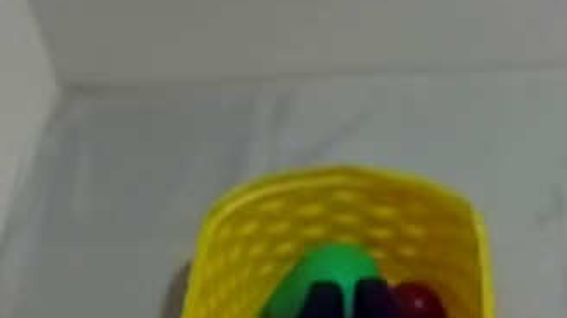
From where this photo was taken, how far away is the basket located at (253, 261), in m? 0.477
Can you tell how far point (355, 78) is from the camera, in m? 0.684
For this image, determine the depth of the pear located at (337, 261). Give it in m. 0.460
